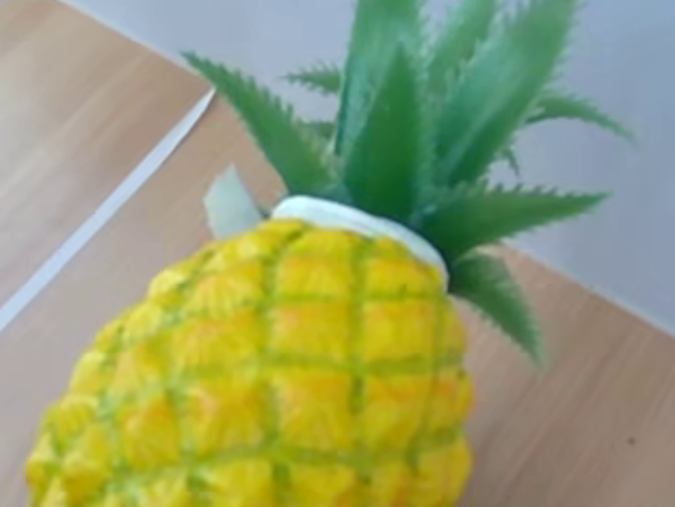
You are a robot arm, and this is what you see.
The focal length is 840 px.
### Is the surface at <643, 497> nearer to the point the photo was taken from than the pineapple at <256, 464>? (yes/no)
No.

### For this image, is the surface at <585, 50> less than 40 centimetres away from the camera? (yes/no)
Yes.

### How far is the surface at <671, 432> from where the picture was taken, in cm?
Around 38 centimetres.

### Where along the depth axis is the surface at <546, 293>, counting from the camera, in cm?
Around 43 centimetres.

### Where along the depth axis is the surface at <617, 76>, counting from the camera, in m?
Around 0.30 metres.

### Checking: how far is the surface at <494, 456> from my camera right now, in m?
Around 0.39 metres.

